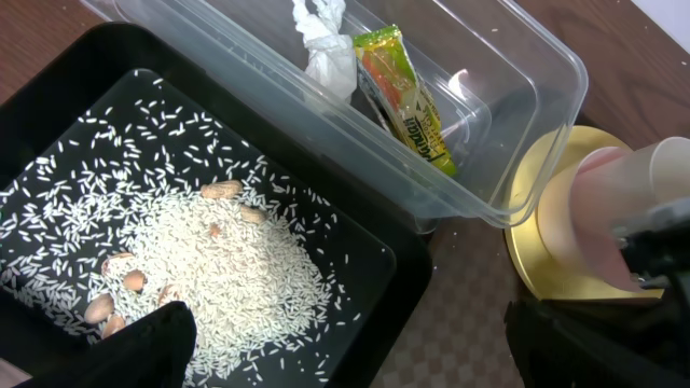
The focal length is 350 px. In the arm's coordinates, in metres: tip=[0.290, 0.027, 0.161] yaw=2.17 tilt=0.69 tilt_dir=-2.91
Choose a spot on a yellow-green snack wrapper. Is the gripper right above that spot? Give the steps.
Yellow-green snack wrapper: pixel (391, 82)
Spot straight below the gripper: (279, 281)
Error right in the image ≈ 0.079 m
Error up in the image ≈ 0.153 m
Image right, in the arm's axes = (cos(yaw), sin(yaw)) = (cos(2.17), sin(2.17)) = (-0.564, 0.826)
Image up, in the arm's axes = (-sin(yaw), cos(yaw)) = (-0.826, -0.564)
Move = error right × image right + error up × image up = 0.079 × (-0.564, 0.826) + 0.153 × (-0.826, -0.564) = (-0.171, -0.021) m
Goal = tip + move = (0.290, 0.027) + (-0.171, -0.021) = (0.119, 0.006) m
Distance to move = √((-0.171)² + (-0.021)²) = 0.172 m
Lined up (within 0.02 m)? 0.172 ≥ 0.02, so no
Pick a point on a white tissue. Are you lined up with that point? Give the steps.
White tissue: pixel (331, 68)
Spot straight below the gripper: (279, 281)
Error right in the image ≈ 0.027 m
Error up in the image ≈ 0.150 m
Image right, in the arm's axes = (cos(yaw), sin(yaw)) = (cos(2.17), sin(2.17)) = (-0.564, 0.826)
Image up, in the arm's axes = (-sin(yaw), cos(yaw)) = (-0.826, -0.564)
Move = error right × image right + error up × image up = 0.027 × (-0.564, 0.826) + 0.150 × (-0.826, -0.564) = (-0.139, -0.062) m
Goal = tip + move = (0.290, 0.027) + (-0.139, -0.062) = (0.151, -0.035) m
Distance to move = √((-0.139)² + (-0.062)²) = 0.152 m
Lined up (within 0.02 m)? 0.152 ≥ 0.02, so no
